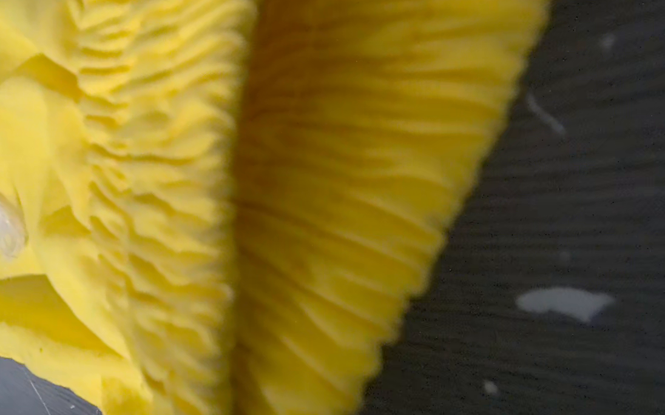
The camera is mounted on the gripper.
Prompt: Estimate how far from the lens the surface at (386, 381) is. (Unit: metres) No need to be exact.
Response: 0.10 metres

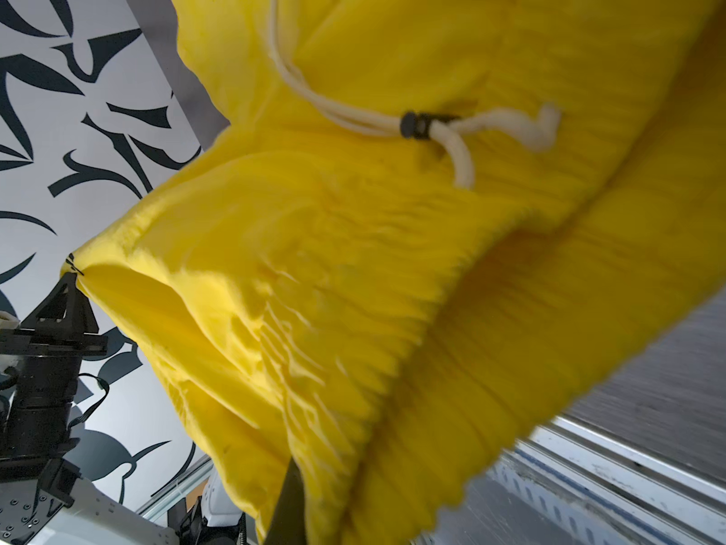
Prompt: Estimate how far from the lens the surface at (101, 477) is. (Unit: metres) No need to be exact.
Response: 0.63 metres

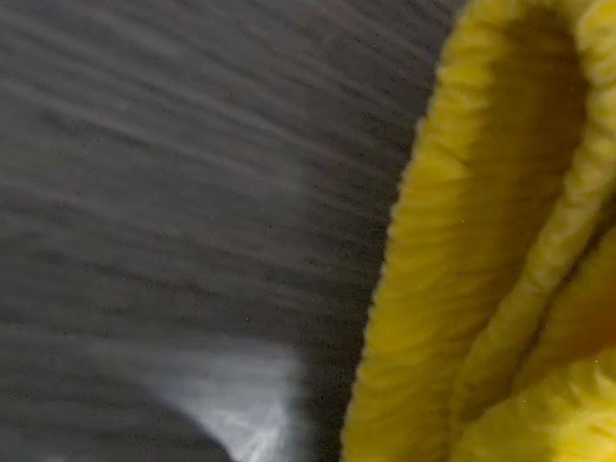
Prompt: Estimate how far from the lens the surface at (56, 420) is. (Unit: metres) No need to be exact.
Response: 0.09 metres

